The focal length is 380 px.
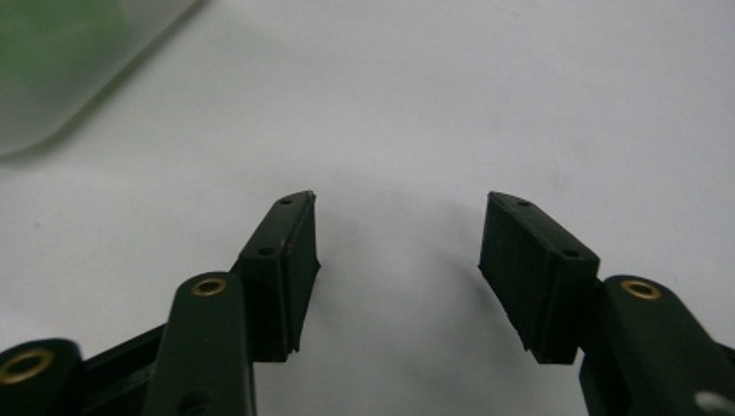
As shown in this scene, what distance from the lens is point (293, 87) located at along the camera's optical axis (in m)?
0.150

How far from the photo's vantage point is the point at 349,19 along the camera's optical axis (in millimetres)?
174

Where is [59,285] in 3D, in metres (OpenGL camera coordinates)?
(-0.086, -0.022, -0.105)

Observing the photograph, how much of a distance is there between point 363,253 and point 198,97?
90 millimetres

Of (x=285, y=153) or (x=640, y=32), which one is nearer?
(x=285, y=153)

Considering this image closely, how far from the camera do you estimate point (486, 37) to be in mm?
173

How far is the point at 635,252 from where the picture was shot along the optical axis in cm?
11.9

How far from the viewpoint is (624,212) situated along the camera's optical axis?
0.127 metres

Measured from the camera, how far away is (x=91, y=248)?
4.36 inches

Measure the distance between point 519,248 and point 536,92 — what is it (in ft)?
0.338

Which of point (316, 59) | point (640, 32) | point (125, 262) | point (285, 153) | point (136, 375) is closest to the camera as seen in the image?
point (136, 375)

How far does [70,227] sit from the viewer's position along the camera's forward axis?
0.114 metres

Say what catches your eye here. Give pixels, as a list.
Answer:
- clear plastic tub (61, 59)

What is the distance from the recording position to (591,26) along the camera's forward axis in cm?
18.2

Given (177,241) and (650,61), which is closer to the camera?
(177,241)

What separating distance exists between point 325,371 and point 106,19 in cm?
13.7

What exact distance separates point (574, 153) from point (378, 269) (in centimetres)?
8.8

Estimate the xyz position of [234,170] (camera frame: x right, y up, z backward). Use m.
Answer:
(-0.045, 0.013, -0.128)
